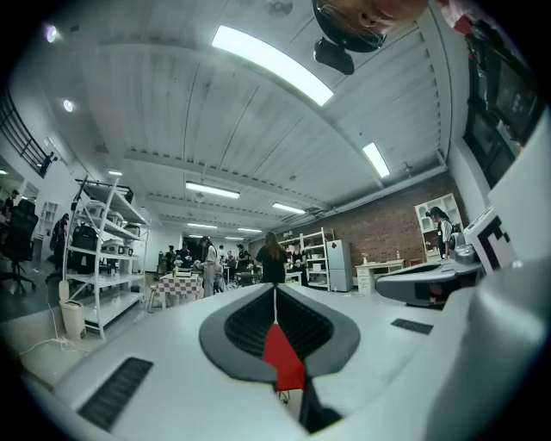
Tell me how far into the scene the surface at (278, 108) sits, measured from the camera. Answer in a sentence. I'd estimate 4.9 ft.
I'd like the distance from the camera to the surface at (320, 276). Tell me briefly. 14.5 ft or so.
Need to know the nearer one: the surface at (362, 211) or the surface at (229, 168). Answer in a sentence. The surface at (229, 168) is closer to the camera.
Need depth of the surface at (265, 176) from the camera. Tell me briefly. Maybe 9.9 ft.
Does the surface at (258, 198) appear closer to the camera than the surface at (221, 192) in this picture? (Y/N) N.
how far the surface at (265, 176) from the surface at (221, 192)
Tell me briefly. Around 3.6 ft, point to point.
